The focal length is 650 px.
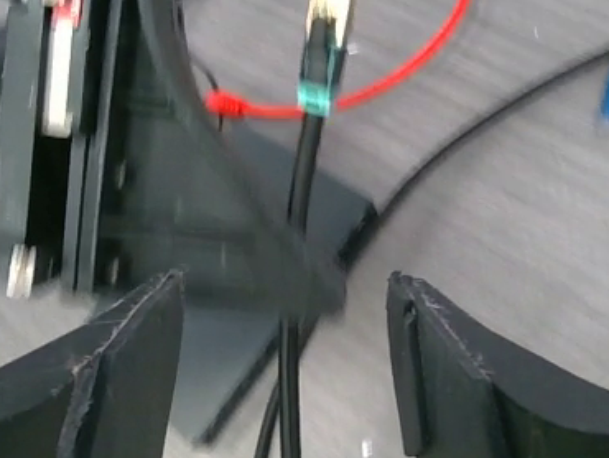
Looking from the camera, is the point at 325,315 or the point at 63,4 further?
the point at 325,315

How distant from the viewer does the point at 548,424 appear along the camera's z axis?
0.206 feet

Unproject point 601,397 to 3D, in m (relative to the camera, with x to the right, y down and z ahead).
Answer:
(0.036, 0.020, 0.078)

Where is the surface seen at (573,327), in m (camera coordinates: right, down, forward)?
(0.130, 0.047, 0.313)

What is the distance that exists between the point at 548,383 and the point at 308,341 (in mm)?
270

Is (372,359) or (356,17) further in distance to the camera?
(356,17)

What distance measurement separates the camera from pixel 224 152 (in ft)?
0.642

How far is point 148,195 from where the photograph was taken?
0.197 metres

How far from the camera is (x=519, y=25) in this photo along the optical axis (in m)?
0.379

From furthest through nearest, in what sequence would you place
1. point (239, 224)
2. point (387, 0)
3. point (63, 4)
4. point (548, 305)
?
point (387, 0) → point (548, 305) → point (239, 224) → point (63, 4)

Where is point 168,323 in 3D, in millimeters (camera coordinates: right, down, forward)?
(-28, 19, 133)

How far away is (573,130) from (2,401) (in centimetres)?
33.5

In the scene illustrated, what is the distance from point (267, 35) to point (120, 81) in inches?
10.34

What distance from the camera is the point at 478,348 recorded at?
9.7 cm

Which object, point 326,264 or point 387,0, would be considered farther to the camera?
point 387,0

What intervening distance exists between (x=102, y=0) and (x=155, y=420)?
11.7 cm

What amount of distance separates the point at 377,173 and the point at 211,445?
6.91 inches

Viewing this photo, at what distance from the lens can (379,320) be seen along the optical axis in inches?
13.47

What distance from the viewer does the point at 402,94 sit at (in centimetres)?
38.5

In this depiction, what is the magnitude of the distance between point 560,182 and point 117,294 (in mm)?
242

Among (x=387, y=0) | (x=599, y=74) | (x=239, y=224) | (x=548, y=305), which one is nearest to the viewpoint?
(x=239, y=224)

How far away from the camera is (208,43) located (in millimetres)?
444

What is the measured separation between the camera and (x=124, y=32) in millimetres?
184
